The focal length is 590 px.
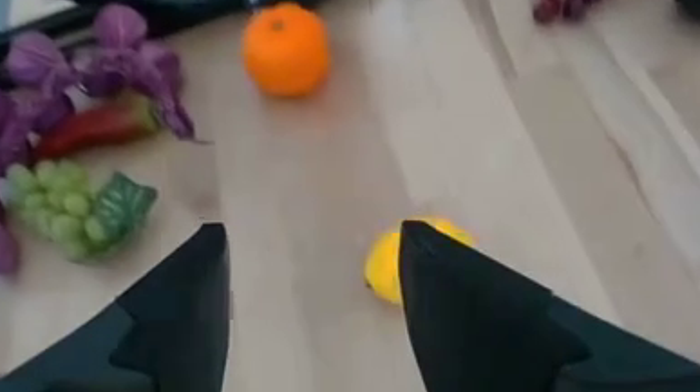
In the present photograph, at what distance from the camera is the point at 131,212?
0.43 m

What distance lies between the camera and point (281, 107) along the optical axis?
19.48 inches

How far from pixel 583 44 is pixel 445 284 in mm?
438

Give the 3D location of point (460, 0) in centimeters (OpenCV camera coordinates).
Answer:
(9.3, -16.9, 51.3)

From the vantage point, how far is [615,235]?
404 mm

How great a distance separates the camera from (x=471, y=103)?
1.528 ft

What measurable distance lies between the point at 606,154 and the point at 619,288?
0.311 feet

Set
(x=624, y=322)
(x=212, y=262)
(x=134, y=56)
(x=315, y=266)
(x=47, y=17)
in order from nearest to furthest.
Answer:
(x=212, y=262)
(x=624, y=322)
(x=315, y=266)
(x=134, y=56)
(x=47, y=17)

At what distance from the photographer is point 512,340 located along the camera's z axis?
0.07 metres

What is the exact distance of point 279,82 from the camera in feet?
1.56

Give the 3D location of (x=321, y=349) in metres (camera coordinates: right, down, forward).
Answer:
(-0.021, 0.102, 0.398)

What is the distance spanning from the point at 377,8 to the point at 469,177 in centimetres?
18.9

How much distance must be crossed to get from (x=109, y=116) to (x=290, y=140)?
16.5cm

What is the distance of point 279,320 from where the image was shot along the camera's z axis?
411mm

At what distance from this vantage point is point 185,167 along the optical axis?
0.48 meters

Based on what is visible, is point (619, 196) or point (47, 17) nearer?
point (619, 196)

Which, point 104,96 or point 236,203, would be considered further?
point 104,96
